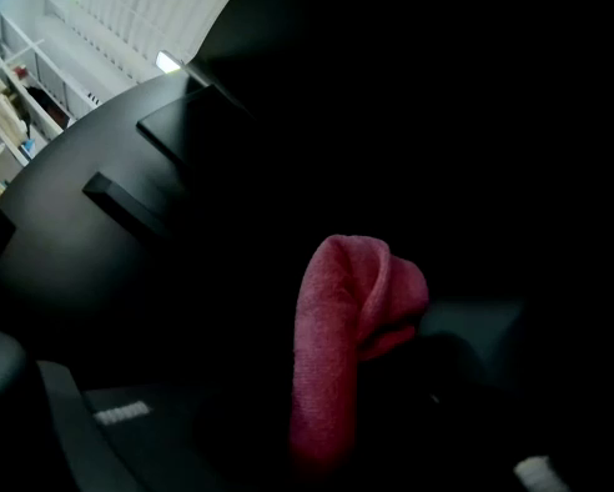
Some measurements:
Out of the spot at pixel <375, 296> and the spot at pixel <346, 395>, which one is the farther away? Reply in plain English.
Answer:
Comparing the spot at pixel <346, 395> and the spot at pixel <375, 296>, the more distant object is the spot at pixel <375, 296>.
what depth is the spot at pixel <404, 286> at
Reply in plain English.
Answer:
The camera is separated from the spot at pixel <404, 286> by 0.089 m.
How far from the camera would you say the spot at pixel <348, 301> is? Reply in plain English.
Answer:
Measured from the camera, the spot at pixel <348, 301> is 0.077 m away.
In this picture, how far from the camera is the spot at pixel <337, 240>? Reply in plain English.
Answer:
From the viewpoint of this photo, the spot at pixel <337, 240> is 0.093 m away.
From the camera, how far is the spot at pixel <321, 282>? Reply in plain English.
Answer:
In this image, the depth of the spot at pixel <321, 282> is roughly 0.079 m.
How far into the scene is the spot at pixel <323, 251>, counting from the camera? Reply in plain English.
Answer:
The depth of the spot at pixel <323, 251> is 0.088 m.
